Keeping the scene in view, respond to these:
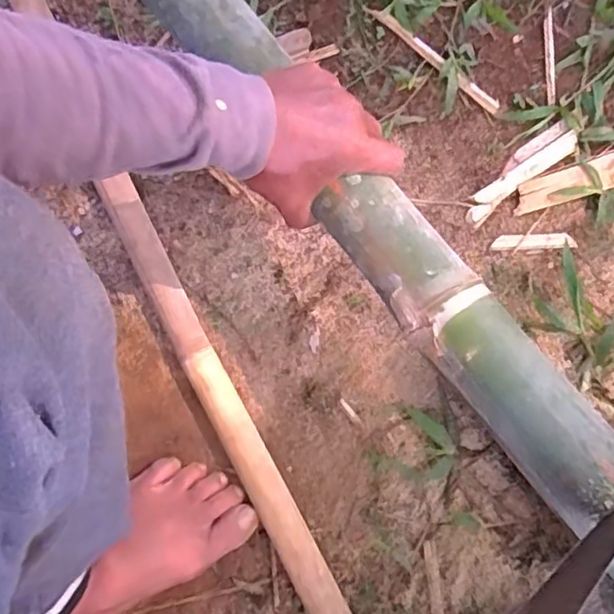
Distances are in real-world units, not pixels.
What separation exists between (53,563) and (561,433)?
337 mm

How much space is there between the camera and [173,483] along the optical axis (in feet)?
1.87

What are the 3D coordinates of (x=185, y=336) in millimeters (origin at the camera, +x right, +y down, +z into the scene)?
(-112, 27, 591)

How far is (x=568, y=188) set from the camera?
618 mm

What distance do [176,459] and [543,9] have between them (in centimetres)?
60.7

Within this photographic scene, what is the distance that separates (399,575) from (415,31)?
21.37 inches

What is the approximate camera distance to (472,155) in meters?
0.65

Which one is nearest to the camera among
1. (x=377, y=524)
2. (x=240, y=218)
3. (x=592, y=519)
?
(x=592, y=519)

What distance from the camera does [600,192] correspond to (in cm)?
62.0

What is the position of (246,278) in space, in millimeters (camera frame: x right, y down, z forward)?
(-58, -29, 620)

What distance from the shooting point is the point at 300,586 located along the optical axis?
0.55m

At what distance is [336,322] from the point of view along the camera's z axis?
2.013 feet

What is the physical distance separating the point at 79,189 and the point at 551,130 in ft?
1.62

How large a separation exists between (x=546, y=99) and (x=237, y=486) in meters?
0.51

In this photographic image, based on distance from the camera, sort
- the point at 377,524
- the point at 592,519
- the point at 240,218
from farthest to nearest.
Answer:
the point at 240,218 → the point at 377,524 → the point at 592,519

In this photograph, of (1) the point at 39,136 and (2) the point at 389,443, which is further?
(2) the point at 389,443

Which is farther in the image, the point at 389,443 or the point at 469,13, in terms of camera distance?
the point at 469,13

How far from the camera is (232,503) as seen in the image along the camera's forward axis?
573mm

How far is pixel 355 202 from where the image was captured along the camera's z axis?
0.45m

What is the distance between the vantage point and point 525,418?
15.94 inches

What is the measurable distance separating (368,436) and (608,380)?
0.781 ft

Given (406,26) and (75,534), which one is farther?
(406,26)

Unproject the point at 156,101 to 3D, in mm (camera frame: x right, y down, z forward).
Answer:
(-86, -119, 362)
